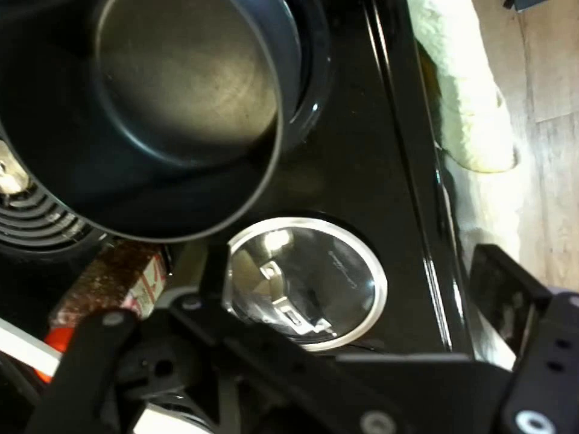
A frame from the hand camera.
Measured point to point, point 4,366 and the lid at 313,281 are 17 in apart.
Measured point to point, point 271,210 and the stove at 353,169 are 3 in apart.
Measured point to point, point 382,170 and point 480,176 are 5 in apart.
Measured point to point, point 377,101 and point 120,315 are 12 in apart.
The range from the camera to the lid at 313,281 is 18 in.
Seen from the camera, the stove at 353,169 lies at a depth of 15 in.
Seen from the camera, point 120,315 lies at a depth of 4 in.
